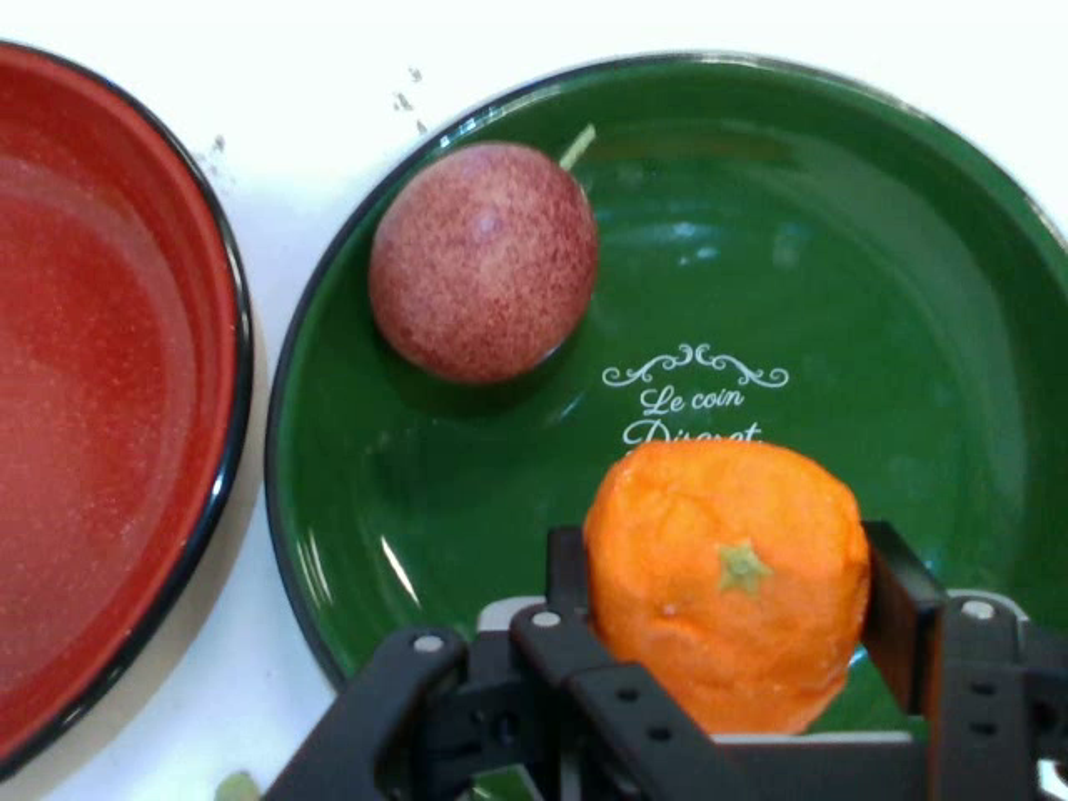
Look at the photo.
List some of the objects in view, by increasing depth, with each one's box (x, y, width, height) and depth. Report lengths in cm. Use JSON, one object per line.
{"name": "green plate", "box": [267, 55, 801, 628], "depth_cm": 30.2}
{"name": "red plate", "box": [0, 43, 252, 733], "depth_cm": 31.3}

